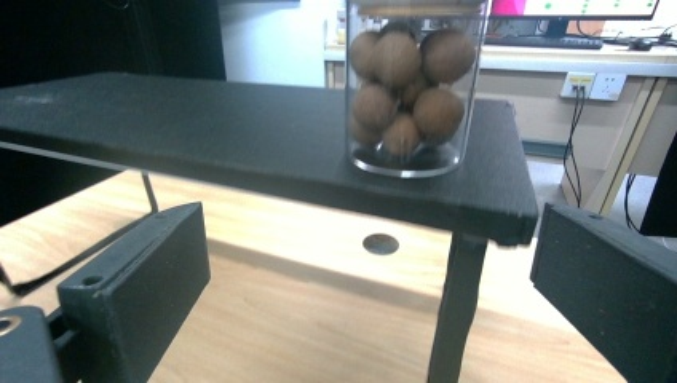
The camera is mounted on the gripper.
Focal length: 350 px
Depth reading at the spot at <505, 45>? Roughly is fine.
Answer: That's 141 cm.
How far does the camera sit from the spot at <300, 43>? Roughly is fine.
Answer: I'd estimate 150 cm.
How far is the spot at <201, 267> from the spot at <588, 243>? Roughly is fine.
Answer: My estimate is 9 cm.
Compute the depth of the spot at <588, 243> in camera coordinates. Roughly is fine.
Answer: The spot at <588, 243> sits about 7 cm away.
